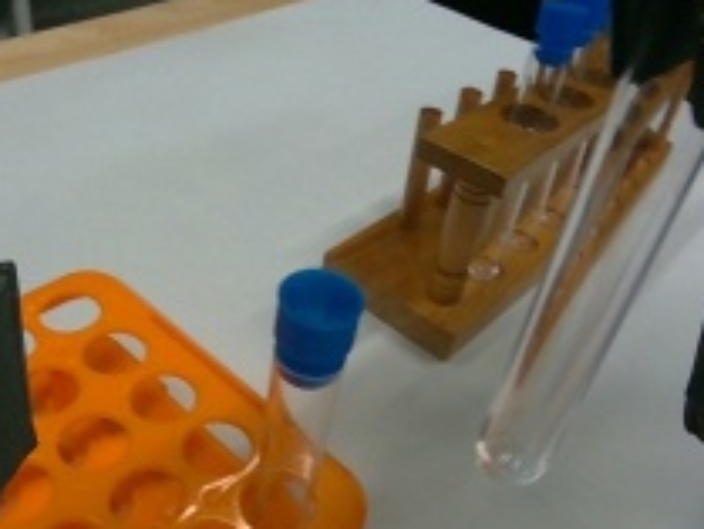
> Where along the depth axis is the spot at x=490, y=500, counting from the camera? Give it in cm. No need to be exact. Reply in plain English.
I'd estimate 25 centimetres.
> what's the real distance the spot at x=311, y=463 to the spot at x=254, y=294
Give it in cm. No need to be exact. Reply in plain English.
About 15 centimetres apart.
> So how far away from us is the spot at x=72, y=129 in this picture? Give it in cm. No need to be exact. Reply in plain English.
I'd estimate 39 centimetres.
> closer to camera: the spot at x=55, y=362 or the spot at x=311, y=463? Reply in plain English.
Pretty sure it's the spot at x=311, y=463.
> Say the depth of the spot at x=254, y=294. Give it in cm. No need to be exact. Reply in plain English.
Somewhere near 31 centimetres.
> I'm trying to tell which is farther from the camera, the spot at x=304, y=523 or the spot at x=224, y=187. Reply in plain English.
The spot at x=224, y=187 is further away.
> If you stretched a string from the spot at x=304, y=523 straight to the spot at x=224, y=187, how long would it be? Give it in cm. No need to be exact. Reply in plain English.
Just about 22 centimetres.
